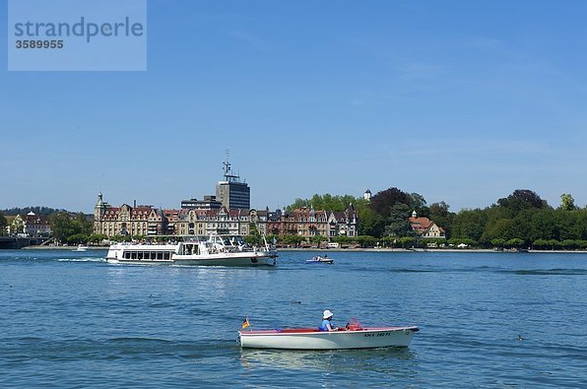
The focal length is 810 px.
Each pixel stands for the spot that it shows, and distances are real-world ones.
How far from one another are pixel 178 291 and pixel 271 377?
39.2 metres

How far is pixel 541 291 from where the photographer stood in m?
76.1

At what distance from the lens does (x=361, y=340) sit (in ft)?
123

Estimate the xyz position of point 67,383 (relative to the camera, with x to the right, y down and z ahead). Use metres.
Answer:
(-8.77, 7.34, 31.47)

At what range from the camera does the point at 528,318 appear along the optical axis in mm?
52255

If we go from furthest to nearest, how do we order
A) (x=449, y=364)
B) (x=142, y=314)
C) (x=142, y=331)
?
(x=142, y=314) > (x=142, y=331) > (x=449, y=364)

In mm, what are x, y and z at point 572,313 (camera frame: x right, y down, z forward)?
(19112, 8159, 55505)

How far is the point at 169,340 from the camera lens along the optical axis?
4125cm

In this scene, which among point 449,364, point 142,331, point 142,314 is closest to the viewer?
point 449,364

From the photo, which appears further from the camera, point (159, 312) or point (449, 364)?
point (159, 312)

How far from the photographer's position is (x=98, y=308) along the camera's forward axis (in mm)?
56067

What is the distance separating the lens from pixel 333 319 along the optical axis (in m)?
49.8

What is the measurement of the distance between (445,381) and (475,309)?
82.8ft

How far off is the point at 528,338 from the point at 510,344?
264 cm

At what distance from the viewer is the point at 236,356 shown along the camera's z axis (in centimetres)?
3697

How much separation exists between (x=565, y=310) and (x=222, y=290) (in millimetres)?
29369

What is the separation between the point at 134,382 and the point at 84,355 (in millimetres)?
6784

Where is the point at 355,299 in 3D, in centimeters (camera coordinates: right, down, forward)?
(484, 829, 6379)

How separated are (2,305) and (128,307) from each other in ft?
30.6

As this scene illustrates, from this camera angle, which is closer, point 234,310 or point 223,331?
point 223,331

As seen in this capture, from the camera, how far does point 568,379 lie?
32.8 metres

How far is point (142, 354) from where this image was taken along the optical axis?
37.7m

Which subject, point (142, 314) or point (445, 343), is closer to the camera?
point (445, 343)
